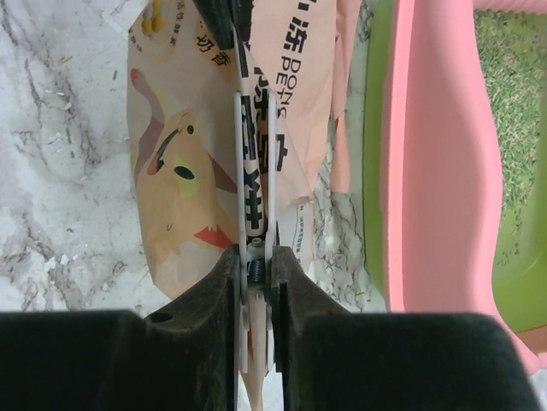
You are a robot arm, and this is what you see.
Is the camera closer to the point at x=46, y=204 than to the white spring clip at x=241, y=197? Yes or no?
No

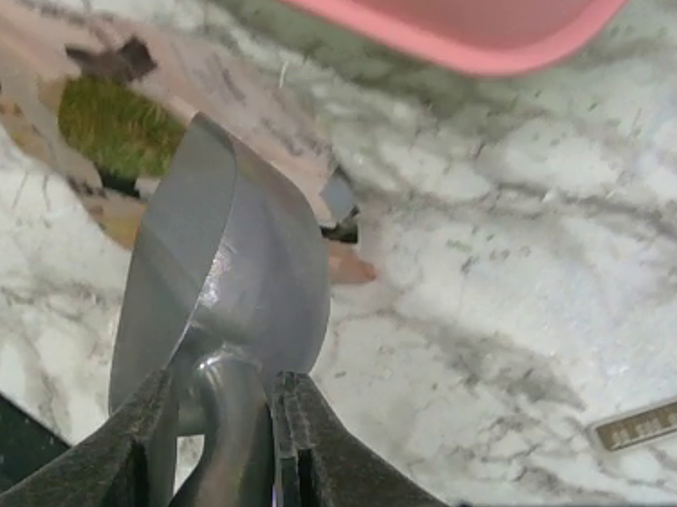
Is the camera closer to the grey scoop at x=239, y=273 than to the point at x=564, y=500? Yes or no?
Yes

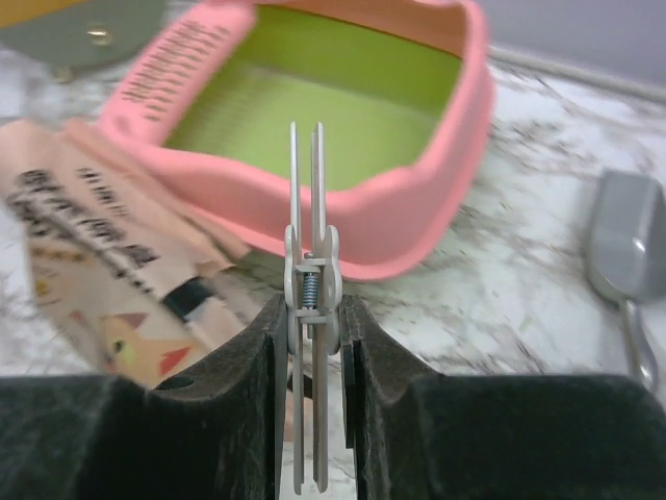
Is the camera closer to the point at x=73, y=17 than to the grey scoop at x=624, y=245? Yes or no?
No

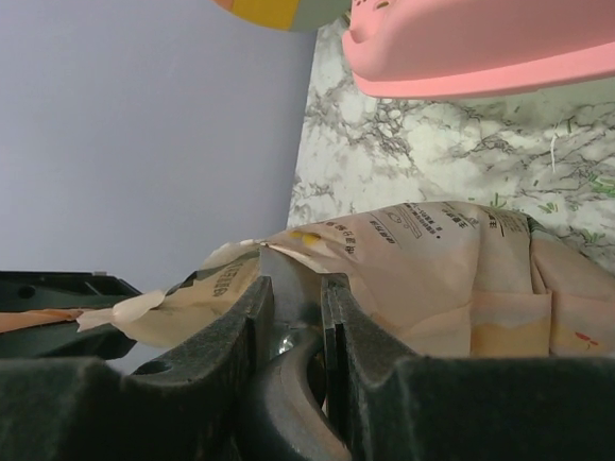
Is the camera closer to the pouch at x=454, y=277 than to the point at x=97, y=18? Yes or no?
Yes

